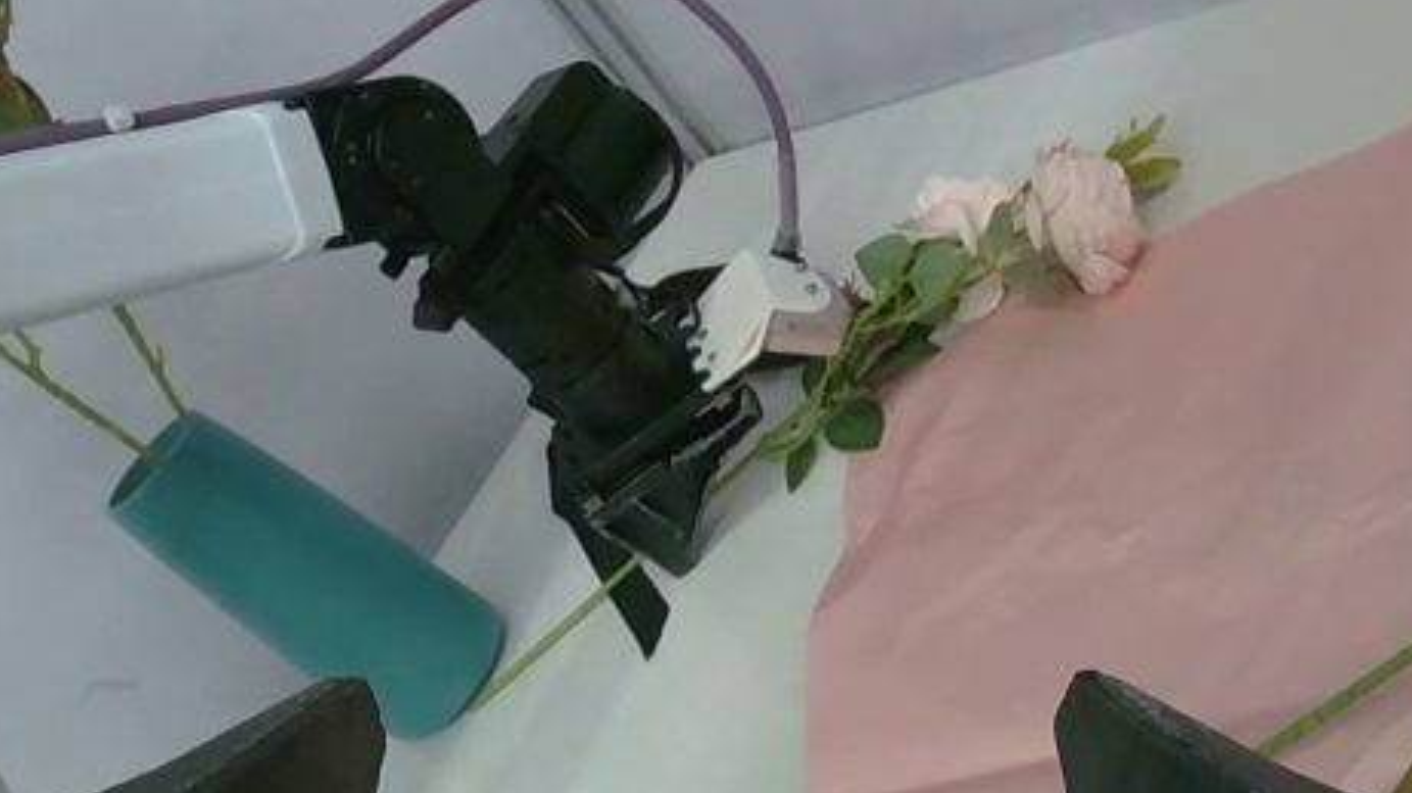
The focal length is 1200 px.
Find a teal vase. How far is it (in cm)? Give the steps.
Position in the image: (286, 555)
Edge pixels: (262, 639), (353, 508)
Apparent size = √((353 − 262)² + (639 − 508)²) = 160 px
Real size ≈ 8.6 cm
Depth = focal length × real size ÷ apparent size = 1200 × 8.6 ÷ 160 = 64.5 cm
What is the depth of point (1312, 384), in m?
0.452
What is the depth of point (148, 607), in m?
0.772
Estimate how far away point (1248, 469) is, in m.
0.447
